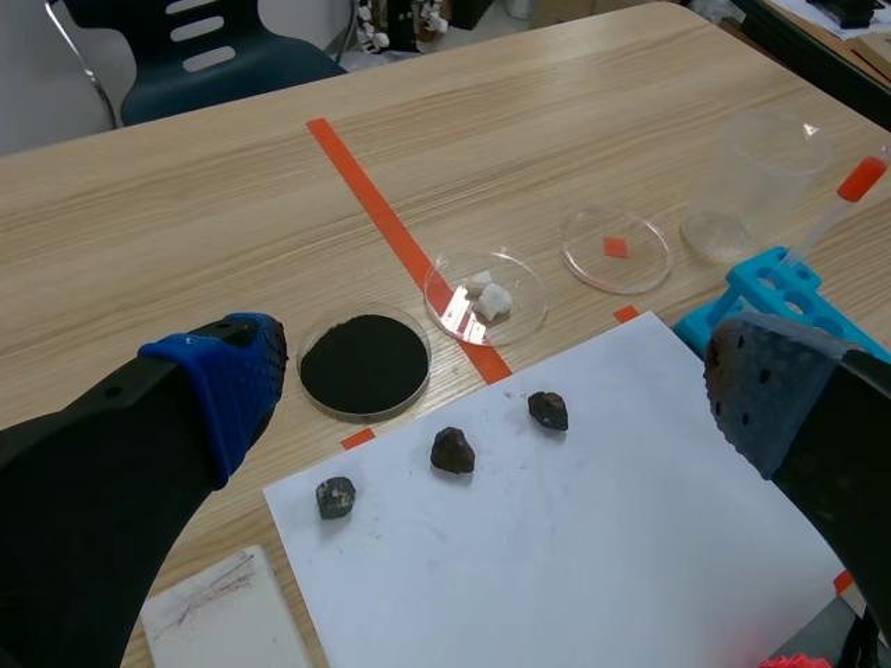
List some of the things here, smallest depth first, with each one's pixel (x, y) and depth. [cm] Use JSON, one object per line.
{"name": "test tube with red cap", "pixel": [872, 169], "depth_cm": 27.5}
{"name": "dark rock", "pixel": [334, 497], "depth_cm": 29.3}
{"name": "dark rock", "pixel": [451, 452], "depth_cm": 31.9}
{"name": "white paper sheet", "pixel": [588, 505], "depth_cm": 32.2}
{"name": "blue test tube rack", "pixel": [758, 281], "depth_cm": 33.6}
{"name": "dark rock", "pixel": [549, 409], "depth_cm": 34.0}
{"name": "petri dish with black powder", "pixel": [368, 362], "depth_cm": 36.7}
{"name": "clear plastic beaker", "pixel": [763, 163], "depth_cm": 38.7}
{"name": "white chunk", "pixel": [494, 301], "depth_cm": 39.2}
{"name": "white chunk", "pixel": [475, 285], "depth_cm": 40.3}
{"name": "clear petri dish", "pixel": [447, 302], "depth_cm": 40.4}
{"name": "clear petri dish", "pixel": [614, 251], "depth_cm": 44.8}
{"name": "dark blue chair", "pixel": [265, 61], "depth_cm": 111.2}
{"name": "white chunk", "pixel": [435, 22], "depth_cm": 207.0}

